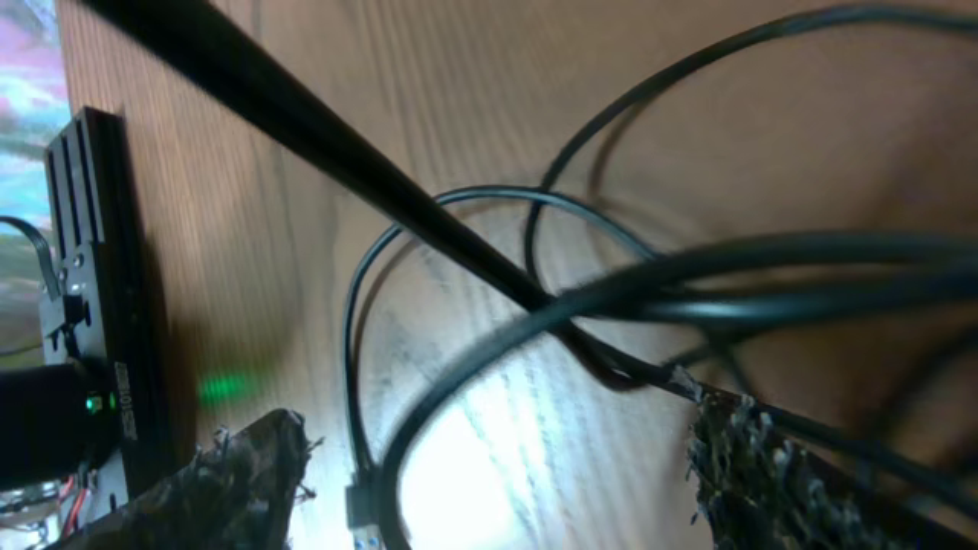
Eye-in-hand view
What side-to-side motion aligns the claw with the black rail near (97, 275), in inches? left: 9.1 inches
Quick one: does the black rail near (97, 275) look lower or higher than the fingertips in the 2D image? higher
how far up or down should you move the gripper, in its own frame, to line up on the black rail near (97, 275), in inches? down: 2.0 inches
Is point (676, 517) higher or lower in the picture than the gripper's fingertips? lower
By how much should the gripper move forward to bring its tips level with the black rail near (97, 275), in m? ~0.191 meters
